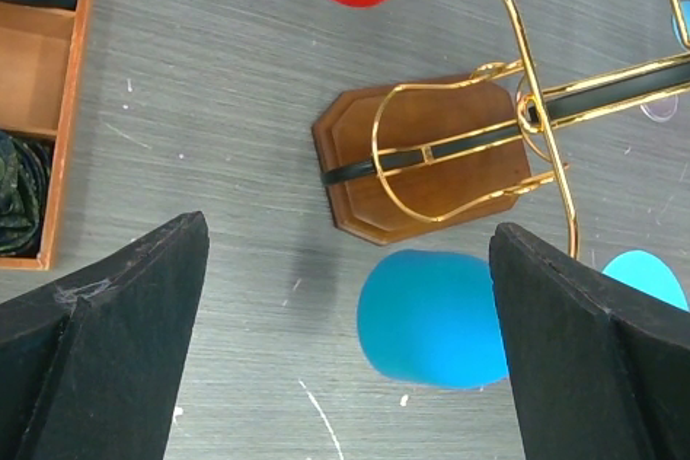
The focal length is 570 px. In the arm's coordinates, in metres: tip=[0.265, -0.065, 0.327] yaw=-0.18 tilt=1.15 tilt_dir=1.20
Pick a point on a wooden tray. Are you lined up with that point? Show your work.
Wooden tray: at (8, 60)
Spot straight below the gripper: (188, 271)
Offset right in the image ≈ -0.137 m
Offset up in the image ≈ 0.145 m
Image right, in the arm's axes = (cos(yaw), sin(yaw)) = (cos(-0.18), sin(-0.18)) = (0.984, -0.179)
Image up, in the arm's axes = (-sin(yaw), cos(yaw)) = (0.179, 0.984)
Move = offset right * image right + offset up * image up = -0.137 * (0.984, -0.179) + 0.145 * (0.179, 0.984) = (-0.109, 0.167) m
New position = tip + move = (0.265, -0.065) + (-0.109, 0.167) = (0.156, 0.102) m
Length of the move = sqrt((-0.109)^2 + 0.167^2) = 0.199 m
Lined up (within 0.02 m)? 0.199 >= 0.02, so no
